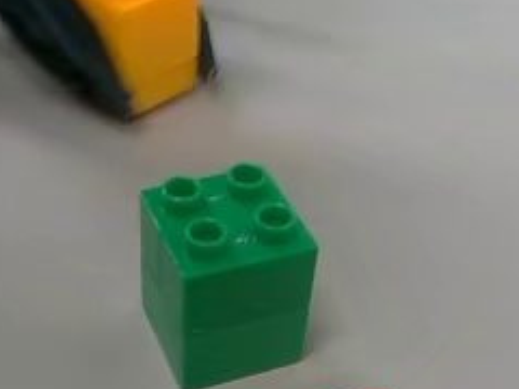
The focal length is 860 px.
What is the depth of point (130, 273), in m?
0.22
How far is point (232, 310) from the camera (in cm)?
18.2
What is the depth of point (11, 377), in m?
0.20
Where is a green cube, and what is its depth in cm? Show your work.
Pixel: (228, 253)
Edges: (204, 179), (256, 373)
Apparent size = √((256 − 204)² + (373 − 179)²) = 201 px
Physical size ≈ 4.5 cm
Depth = focal length × physical size / apparent size = 860 × 4.5 / 201 = 19.3 cm
